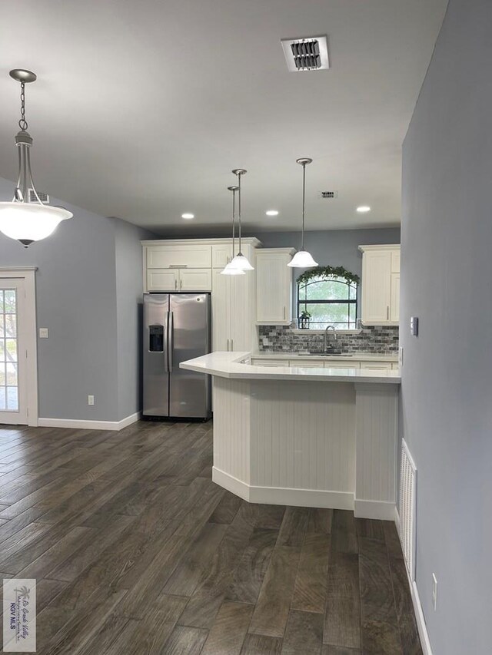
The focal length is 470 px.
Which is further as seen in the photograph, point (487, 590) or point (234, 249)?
point (234, 249)

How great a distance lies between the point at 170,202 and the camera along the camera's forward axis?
4871 millimetres

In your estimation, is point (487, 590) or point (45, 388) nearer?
point (487, 590)

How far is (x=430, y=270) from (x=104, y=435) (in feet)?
14.7

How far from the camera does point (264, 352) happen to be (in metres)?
6.70

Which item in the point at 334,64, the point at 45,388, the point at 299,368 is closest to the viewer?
the point at 334,64

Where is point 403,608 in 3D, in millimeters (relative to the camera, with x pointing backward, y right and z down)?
(-2307, 769, 1369)

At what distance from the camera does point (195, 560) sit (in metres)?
2.76

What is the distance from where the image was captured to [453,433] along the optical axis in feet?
5.09

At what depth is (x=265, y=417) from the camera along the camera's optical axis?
354cm

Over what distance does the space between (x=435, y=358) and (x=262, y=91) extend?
160cm

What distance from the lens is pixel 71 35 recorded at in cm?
197

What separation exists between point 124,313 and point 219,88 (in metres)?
3.79

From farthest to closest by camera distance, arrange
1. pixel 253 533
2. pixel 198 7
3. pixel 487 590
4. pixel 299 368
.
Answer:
1. pixel 299 368
2. pixel 253 533
3. pixel 198 7
4. pixel 487 590

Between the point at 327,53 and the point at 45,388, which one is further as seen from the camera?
the point at 45,388

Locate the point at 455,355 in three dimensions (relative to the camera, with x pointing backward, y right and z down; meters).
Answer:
(-1.55, 0.69, 0.09)

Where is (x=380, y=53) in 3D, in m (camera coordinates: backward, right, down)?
(-2.09, 0.59, -1.21)

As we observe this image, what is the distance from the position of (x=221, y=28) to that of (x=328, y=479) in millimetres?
2891

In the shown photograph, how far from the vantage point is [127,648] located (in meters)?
2.04

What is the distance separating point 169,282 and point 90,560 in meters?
4.09

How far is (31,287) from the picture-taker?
584 cm

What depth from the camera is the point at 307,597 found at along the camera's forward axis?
241cm

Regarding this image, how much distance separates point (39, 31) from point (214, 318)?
445cm
